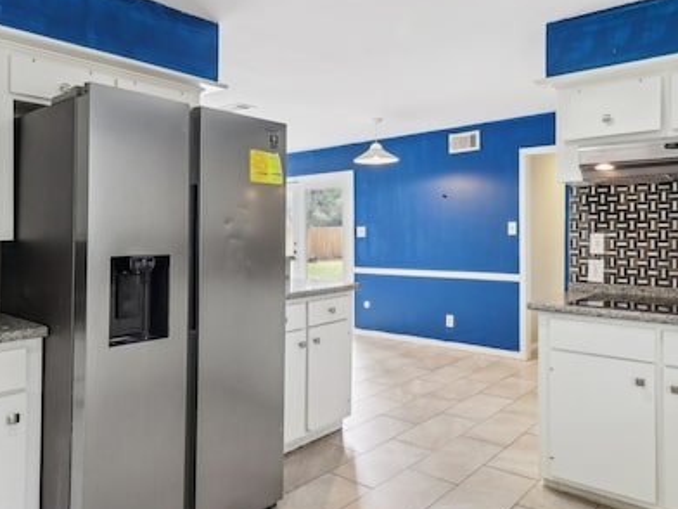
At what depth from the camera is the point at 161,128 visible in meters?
2.07

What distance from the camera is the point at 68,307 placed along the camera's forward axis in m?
1.95

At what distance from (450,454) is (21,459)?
221 centimetres

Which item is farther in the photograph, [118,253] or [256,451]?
[256,451]

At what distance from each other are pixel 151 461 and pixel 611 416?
2061 millimetres

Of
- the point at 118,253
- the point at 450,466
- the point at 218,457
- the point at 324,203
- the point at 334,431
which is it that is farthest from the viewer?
the point at 324,203

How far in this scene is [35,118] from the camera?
2153mm

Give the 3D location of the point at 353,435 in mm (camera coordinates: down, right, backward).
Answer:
(1180, 98, -3515)

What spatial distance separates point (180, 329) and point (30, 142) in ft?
3.24

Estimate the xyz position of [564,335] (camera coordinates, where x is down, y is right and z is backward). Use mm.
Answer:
(402, 1135, -2663)

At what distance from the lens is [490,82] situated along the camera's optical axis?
4.16m

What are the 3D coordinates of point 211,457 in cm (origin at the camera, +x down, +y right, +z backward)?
(85, -53, -228)

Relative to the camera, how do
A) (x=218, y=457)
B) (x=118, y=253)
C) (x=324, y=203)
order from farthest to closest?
(x=324, y=203), (x=218, y=457), (x=118, y=253)

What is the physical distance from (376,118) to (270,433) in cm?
378

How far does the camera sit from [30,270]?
2.19 metres

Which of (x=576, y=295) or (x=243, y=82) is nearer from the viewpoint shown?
(x=576, y=295)

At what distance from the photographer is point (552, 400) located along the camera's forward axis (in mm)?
2718

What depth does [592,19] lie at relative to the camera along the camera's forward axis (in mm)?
2775

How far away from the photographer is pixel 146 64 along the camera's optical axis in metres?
2.68

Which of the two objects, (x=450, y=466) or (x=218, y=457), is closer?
(x=218, y=457)

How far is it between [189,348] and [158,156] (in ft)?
2.59

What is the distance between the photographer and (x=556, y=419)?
107 inches

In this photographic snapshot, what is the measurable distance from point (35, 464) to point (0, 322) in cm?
57
